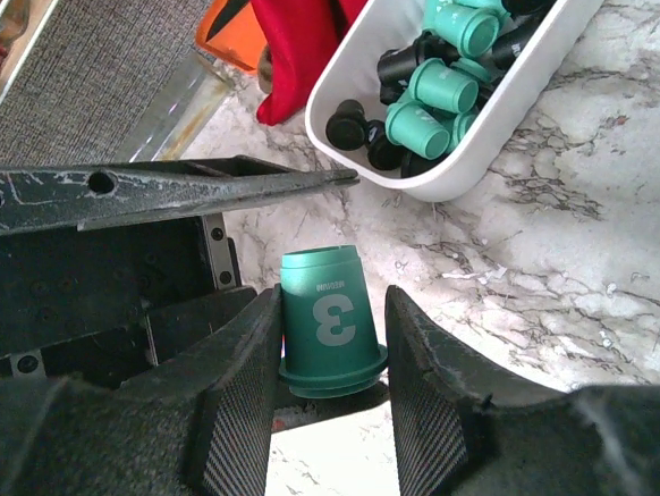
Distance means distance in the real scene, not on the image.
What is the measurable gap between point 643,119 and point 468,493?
0.309 metres

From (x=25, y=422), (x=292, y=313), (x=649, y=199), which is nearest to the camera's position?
(x=25, y=422)

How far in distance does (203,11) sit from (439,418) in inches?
28.43

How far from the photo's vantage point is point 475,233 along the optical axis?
32.7 centimetres

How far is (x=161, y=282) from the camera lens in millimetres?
190

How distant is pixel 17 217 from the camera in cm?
13.5

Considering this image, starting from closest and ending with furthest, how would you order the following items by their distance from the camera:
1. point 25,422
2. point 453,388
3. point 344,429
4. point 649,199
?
point 25,422
point 453,388
point 649,199
point 344,429

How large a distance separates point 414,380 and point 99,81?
67.9 centimetres

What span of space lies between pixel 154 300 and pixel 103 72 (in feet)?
1.839

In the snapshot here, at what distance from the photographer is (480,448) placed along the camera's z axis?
5.2 centimetres

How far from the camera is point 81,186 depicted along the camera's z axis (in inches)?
5.50

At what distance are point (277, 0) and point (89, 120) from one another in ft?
1.222

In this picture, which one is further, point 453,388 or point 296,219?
point 296,219

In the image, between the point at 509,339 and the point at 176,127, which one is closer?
the point at 509,339

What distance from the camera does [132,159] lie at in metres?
0.654

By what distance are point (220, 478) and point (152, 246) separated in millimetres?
138

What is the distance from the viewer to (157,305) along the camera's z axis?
7.16 inches

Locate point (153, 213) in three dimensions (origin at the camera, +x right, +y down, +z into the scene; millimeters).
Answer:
(-56, -11, 143)

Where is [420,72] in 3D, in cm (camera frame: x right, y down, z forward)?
(6.6, -12.9, 32.4)

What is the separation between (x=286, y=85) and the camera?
1.496ft

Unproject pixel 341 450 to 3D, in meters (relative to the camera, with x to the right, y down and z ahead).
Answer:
(0.009, 0.154, 0.339)

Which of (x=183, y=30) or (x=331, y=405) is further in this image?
(x=183, y=30)

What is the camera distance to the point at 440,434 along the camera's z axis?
67mm
